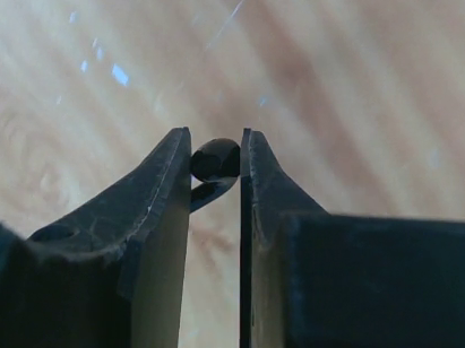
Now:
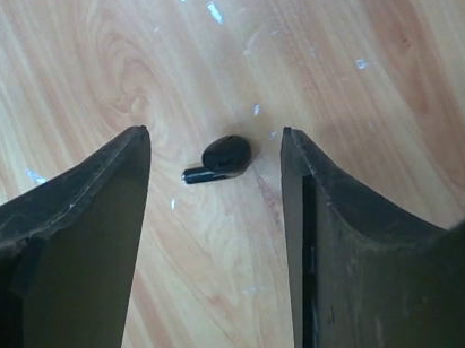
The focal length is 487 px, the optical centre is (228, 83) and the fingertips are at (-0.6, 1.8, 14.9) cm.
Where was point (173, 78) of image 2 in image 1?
[85, 145]
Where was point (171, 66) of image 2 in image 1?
[81, 134]
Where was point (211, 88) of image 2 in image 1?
[127, 149]
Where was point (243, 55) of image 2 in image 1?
[155, 112]
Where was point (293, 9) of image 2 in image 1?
[195, 62]
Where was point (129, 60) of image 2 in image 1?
[31, 136]
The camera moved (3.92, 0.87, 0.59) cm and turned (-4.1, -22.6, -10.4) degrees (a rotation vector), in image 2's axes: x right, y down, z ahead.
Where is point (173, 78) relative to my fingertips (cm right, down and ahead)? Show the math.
Match in image 1: (85, 145)
Lens distortion: small
Without the rotation = (85, 145) rotated by (4.1, 22.6, 10.4) degrees = (275, 99)
Parallax in x = 275 - 173 = 102 px
Pixels from centre = 275 - 228 = 47 px
Depth = (focal length * move right - pixels from centre * move ahead) / parallax = (487 * 3.92 - 47 * 0.59) / 102 = (1909.04 - 27.73) / 102 = 1881.31 / 102 = 18.4 cm
Right of the camera = (x - centre x) * depth / focal length = (173 - 228) * 18.4 / 487 = -2.1 cm
Down from the camera = (y - centre y) * depth / focal length = (78 - 83) * 18.4 / 487 = -0.2 cm
Offset = (right, down, depth) - fingertips = (-2.1, -0.2, 18.4) - (-0.6, 1.8, 14.9) = (-1.5, -2.0, 3.5) cm
Would the fingertips close on that exact spot? no
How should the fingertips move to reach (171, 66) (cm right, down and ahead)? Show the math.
Match in image 1: (81, 134)
Lens distortion: small
Without the rotation = (81, 134) rotated by (4.1, 22.6, 10.4) degrees = (273, 88)
Parallax in x = 273 - 171 = 102 px
Pixels from centre = 273 - 228 = 45 px
Depth = (focal length * move right - pixels from centre * move ahead) / parallax = (487 * 3.92 - 45 * 0.59) / 102 = (1909.04 - 26.55) / 102 = 1882.49 / 102 = 18.5 cm
Right of the camera = (x - centre x) * depth / focal length = (171 - 228) * 18.5 / 487 = -2.2 cm
Down from the camera = (y - centre y) * depth / focal length = (66 - 83) * 18.5 / 487 = -0.6 cm
Offset = (right, down, depth) - fingertips = (-2.2, -0.6, 18.5) - (-0.6, 1.8, 14.9) = (-1.6, -2.4, 3.6) cm
Would the fingertips close on that exact spot? no
